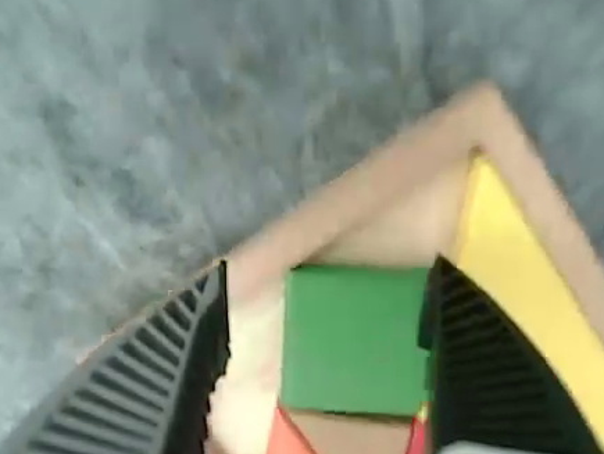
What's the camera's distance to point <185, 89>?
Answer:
approximately 149 mm
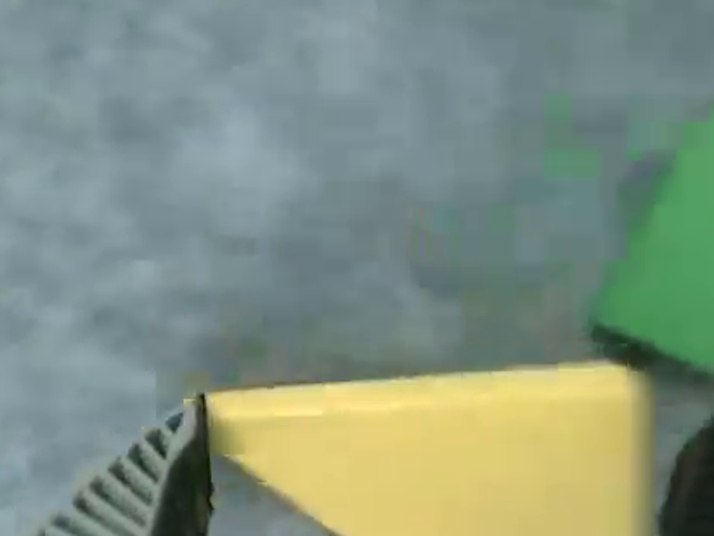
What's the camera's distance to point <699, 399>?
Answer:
approximately 137 mm
